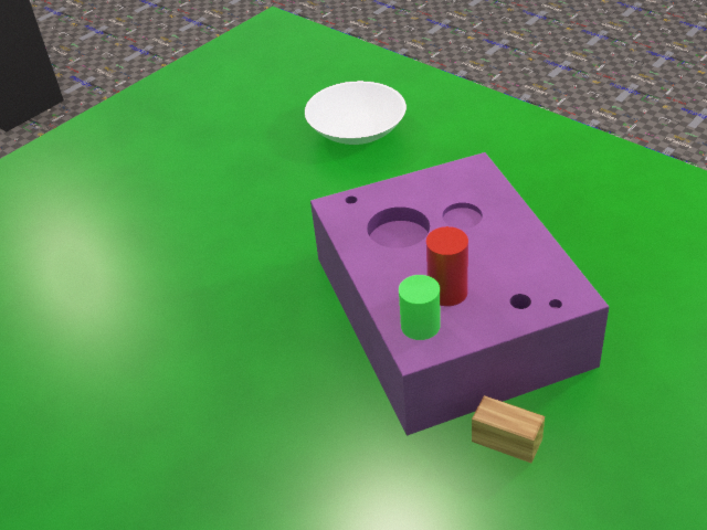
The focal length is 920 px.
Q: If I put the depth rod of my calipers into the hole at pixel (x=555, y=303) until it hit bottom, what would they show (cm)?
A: 0.8
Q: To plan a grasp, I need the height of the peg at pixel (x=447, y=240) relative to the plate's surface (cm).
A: 5.3
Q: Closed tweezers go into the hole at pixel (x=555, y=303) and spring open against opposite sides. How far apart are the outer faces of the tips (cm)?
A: 1.0
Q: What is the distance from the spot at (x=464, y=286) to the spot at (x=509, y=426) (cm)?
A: 11.0
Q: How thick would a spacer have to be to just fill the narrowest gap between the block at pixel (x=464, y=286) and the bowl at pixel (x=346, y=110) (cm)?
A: 12.7
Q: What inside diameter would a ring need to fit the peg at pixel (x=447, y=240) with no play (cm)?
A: 3.1
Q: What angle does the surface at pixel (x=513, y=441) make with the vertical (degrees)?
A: 0
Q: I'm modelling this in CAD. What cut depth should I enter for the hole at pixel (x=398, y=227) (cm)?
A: 1.6
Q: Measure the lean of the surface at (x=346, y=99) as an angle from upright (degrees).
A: 44
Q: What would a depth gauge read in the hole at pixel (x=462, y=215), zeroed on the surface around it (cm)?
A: 0.6
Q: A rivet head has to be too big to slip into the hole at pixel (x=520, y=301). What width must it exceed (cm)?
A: 1.6
